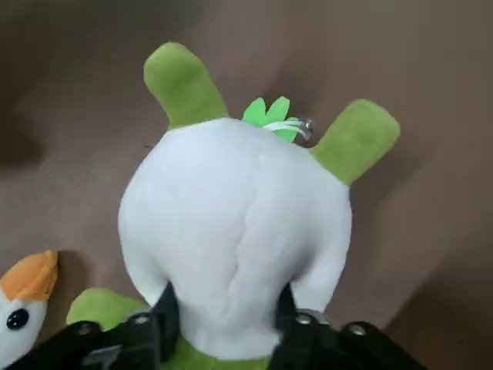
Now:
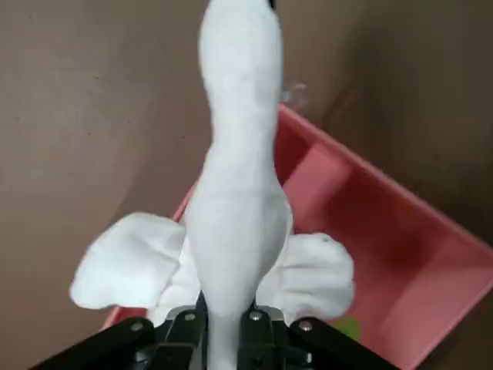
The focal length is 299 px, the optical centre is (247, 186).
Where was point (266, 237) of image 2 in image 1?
out of view
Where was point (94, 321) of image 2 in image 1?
out of view
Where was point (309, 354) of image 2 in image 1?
on the gripper
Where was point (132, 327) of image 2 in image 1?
on the gripper
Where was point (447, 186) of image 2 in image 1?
out of view
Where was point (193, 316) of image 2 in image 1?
on the gripper
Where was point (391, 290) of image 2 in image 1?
out of view
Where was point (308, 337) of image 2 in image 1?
on the gripper
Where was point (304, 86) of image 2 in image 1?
out of view
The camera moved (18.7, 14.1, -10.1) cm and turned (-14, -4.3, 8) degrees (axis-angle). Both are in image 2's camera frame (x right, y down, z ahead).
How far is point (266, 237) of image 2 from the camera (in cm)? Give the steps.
Match in image 1: out of view, so can't triangulate
Estimated depth ≈ 14.0 cm
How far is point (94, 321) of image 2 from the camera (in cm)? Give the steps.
Match in image 1: out of view, so can't triangulate
Estimated depth ≈ 38.1 cm
